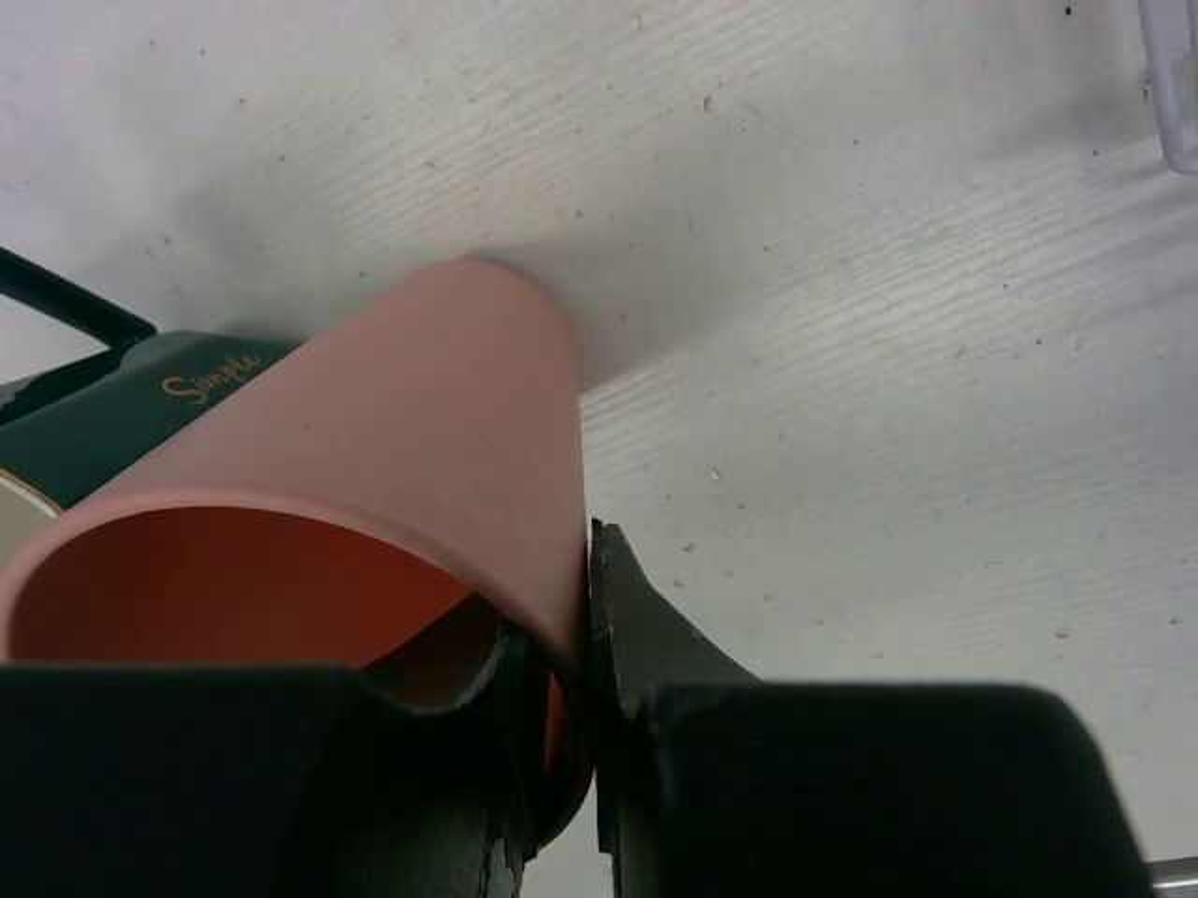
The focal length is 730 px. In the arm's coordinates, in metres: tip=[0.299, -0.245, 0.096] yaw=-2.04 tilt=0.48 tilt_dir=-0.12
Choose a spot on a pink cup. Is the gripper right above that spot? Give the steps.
Pink cup: at (394, 476)
Where the gripper would land: (629, 427)
Gap right in the picture ≈ -0.013 m
Gap up in the picture ≈ 0.042 m (measured in the arm's xy plane; from this camera angle, the point appears below the landing spot)
Picture right, in the arm's axes = (cos(yaw), sin(yaw)) = (cos(-2.04), sin(-2.04)) = (-0.452, -0.892)
Picture up, in the arm's axes = (-sin(yaw), cos(yaw)) = (0.892, -0.452)
Move = gap right × picture right + gap up × picture up = -0.013 × (-0.452, -0.892) + 0.042 × (0.892, -0.452) = (0.043, -0.007) m
Target = tip + move = (0.299, -0.245) + (0.043, -0.007) = (0.342, -0.252) m
Length of the move = √(0.043² + (-0.007)²) = 0.044 m
Lined up (within 0.02 m)? 0.044 ≥ 0.02, so no
